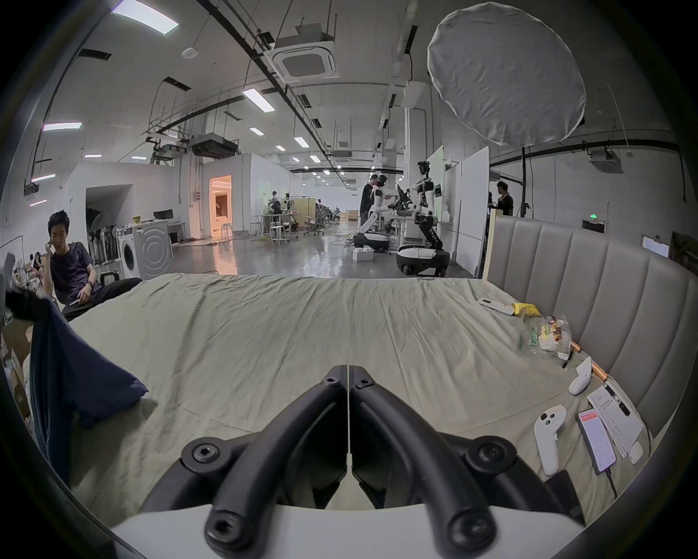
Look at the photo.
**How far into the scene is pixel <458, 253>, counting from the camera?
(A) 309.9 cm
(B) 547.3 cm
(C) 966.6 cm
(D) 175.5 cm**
(A)

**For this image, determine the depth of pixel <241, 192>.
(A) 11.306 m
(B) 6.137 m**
(B)

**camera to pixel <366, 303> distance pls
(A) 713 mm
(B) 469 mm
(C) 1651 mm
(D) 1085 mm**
(A)

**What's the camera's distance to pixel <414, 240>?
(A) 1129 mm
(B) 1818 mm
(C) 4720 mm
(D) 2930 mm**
(C)

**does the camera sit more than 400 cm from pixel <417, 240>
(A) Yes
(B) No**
(A)

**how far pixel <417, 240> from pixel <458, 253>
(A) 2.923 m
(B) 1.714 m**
(B)

